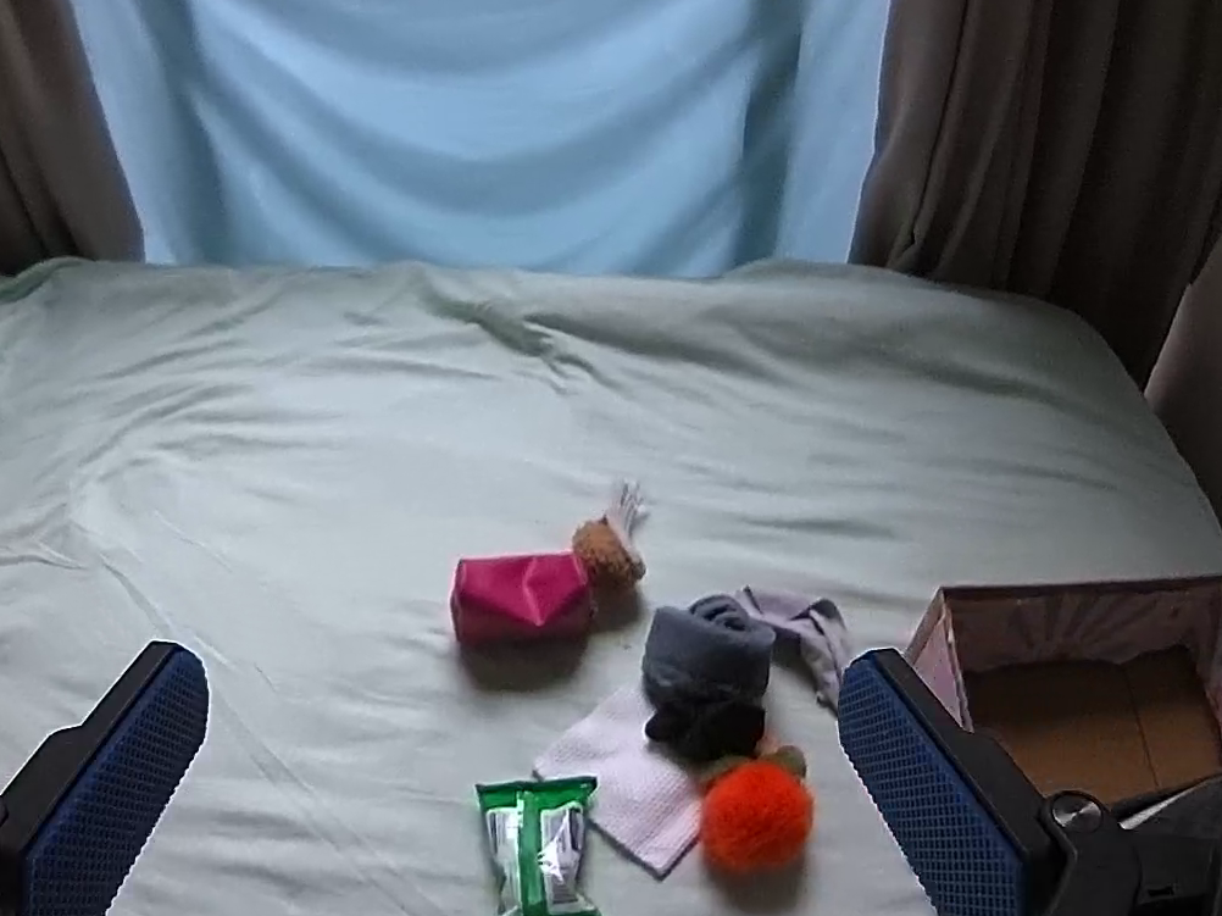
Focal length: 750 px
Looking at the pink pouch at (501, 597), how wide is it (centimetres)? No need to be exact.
6
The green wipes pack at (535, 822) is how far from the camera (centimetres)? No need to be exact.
42
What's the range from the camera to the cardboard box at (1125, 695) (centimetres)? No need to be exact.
44
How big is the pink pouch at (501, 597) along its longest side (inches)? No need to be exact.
4
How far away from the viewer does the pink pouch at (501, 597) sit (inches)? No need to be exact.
20
